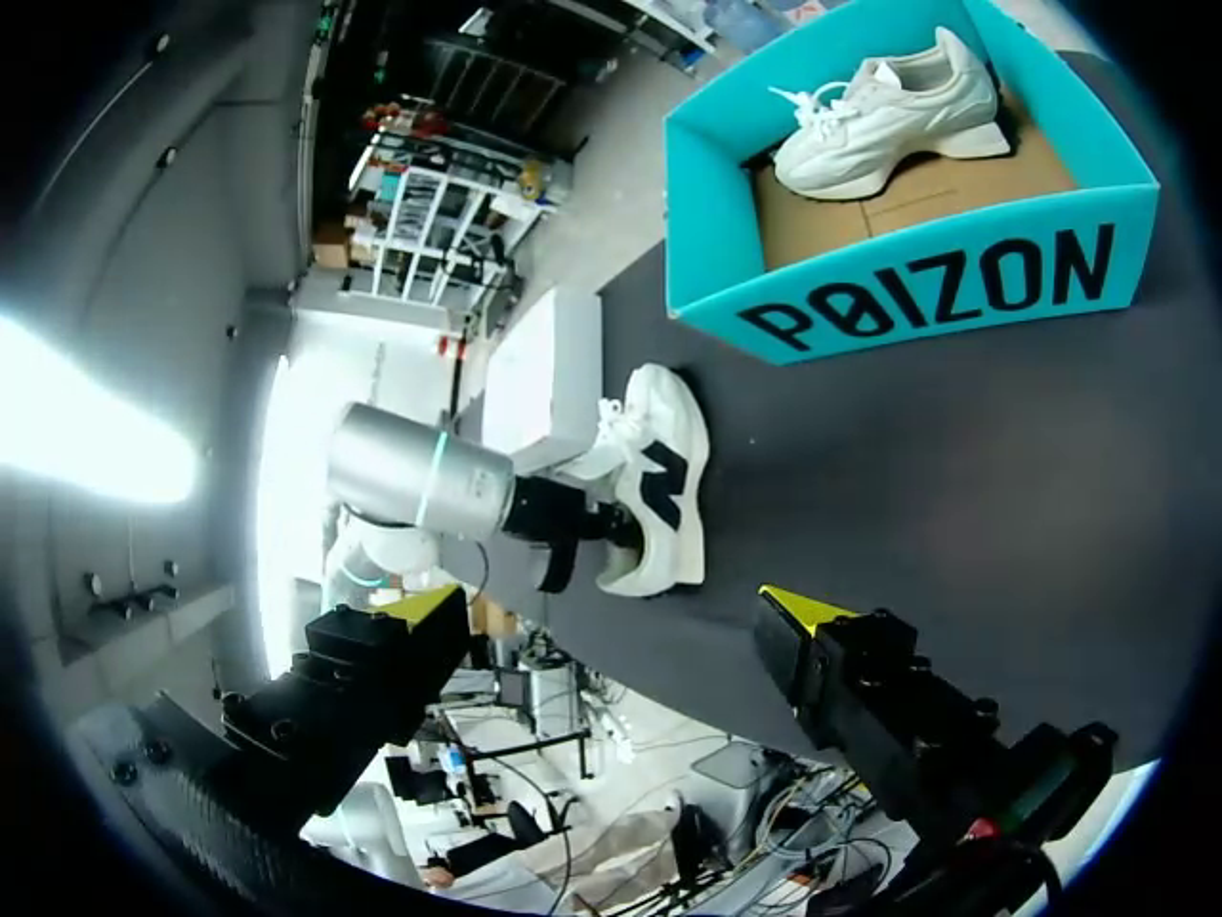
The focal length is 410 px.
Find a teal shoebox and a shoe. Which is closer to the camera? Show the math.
Teal shoebox: at (795, 277), depth ≈ 22.9 cm
Shoe: at (655, 438), depth ≈ 47.4 cm
Comparison: 22.9 < 47.4
Closer: teal shoebox
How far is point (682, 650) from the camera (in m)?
0.475
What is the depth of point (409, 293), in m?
4.383
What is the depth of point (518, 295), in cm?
352.1
